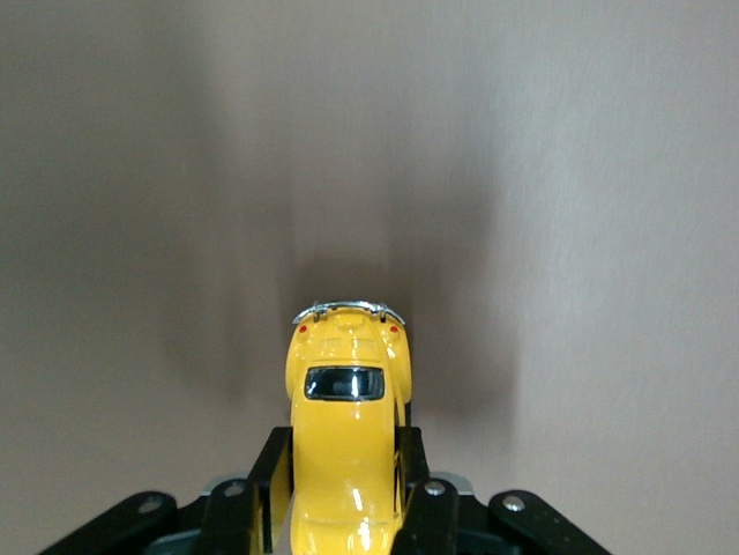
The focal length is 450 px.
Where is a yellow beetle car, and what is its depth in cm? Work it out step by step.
Position in the image: (348, 370)
Edges: (293, 429), (396, 426)
Apparent span = √((396 − 293)² + (429 − 426)²) = 103 px
Real span ≈ 3.4 cm
Distance = focal length × real span ÷ apparent span = 450 × 3.4 ÷ 103 = 14.9 cm
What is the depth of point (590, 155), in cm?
14.9
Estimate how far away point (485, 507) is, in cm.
11.5
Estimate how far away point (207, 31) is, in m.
0.16
